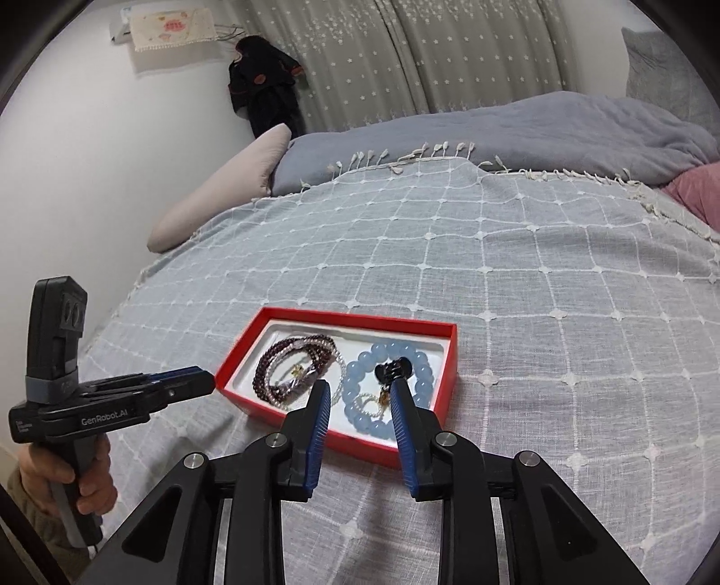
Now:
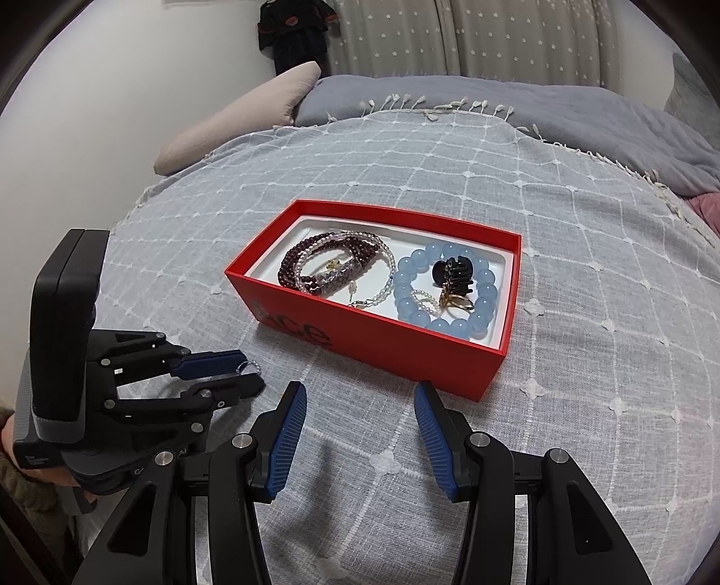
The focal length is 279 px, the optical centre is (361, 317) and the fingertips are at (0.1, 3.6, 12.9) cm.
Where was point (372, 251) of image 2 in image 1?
[327, 356]
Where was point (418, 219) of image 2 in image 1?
[363, 321]
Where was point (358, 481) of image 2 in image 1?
[332, 544]
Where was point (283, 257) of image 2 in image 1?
[257, 364]
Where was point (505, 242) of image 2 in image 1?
[443, 331]
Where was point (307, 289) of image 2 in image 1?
[275, 397]
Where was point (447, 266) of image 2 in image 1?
[385, 369]
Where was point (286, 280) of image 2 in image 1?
[260, 388]
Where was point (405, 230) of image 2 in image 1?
[355, 331]
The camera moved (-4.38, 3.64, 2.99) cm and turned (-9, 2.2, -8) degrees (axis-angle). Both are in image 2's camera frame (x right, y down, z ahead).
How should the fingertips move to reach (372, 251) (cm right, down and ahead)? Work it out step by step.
Same point in image 1: (327, 356)
Lens distortion: small
With the camera's turn undone = (327, 356) rotated by (9, -2.2, 8) degrees = (314, 306)
Shift in x = 314 - 372 = -58 px
Pixels from centre = 314 - 361 = -47 px
Depth = (focal length * move right - pixels from centre * move ahead) / shift = (279 * (-4.38) - (-47) * 2.99) / (-58) = (-1222.02 - (-140.53)) / (-58) = -1081.49 / (-58) = 18.6 cm
Right of the camera = (x - centre x) * depth / focal length = (372 - 361) * 18.6 / 279 = 0.7 cm
Down from the camera = (y - centre y) * depth / focal length = (251 - 317) * 18.6 / 279 = -4.4 cm
Offset = (right, down, depth) - fingertips = (0.7, -4.4, 18.6) - (0.1, 3.6, 12.9) = (0.6, -8.0, 5.7) cm
Is that point where the fingertips would close? no
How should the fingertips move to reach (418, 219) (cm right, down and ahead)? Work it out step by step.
Same point in image 1: (363, 321)
Lens distortion: small
With the camera's turn undone = (363, 321) rotated by (9, -2.2, 8) degrees = (355, 277)
Shift in x = 355 - 418 = -63 px
Pixels from centre = 355 - 361 = -6 px
Depth = (focal length * move right - pixels from centre * move ahead) / shift = (279 * (-4.38) - (-6) * 2.99) / (-63) = (-1222.02 - (-17.94)) / (-63) = -1204.08 / (-63) = 19.1 cm
Right of the camera: about 4.1 cm
Down from the camera: about -7.0 cm
Offset = (right, down, depth) - fingertips = (4.1, -7.0, 19.1) - (0.1, 3.6, 12.9) = (4.0, -10.6, 6.2) cm
Is that point where the fingertips would close? no
